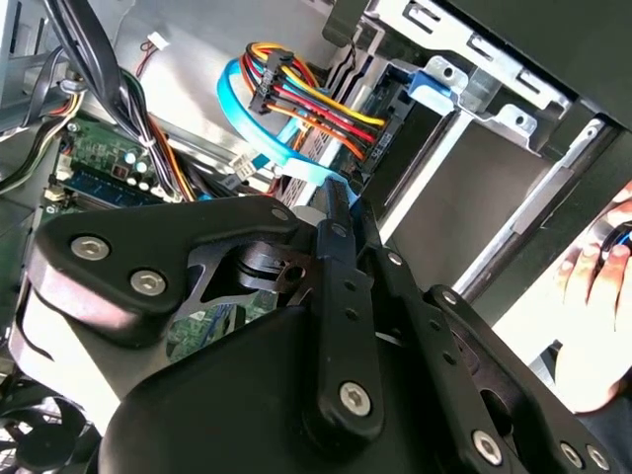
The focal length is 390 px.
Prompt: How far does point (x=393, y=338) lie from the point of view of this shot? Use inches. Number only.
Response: 3.8

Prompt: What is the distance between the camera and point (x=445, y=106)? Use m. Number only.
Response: 0.141

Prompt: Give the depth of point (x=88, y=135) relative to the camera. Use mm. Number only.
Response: 281

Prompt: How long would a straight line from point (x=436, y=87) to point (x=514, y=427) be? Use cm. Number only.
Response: 11.2

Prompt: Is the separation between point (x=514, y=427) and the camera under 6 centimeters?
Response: No

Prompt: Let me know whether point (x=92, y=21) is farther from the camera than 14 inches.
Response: No

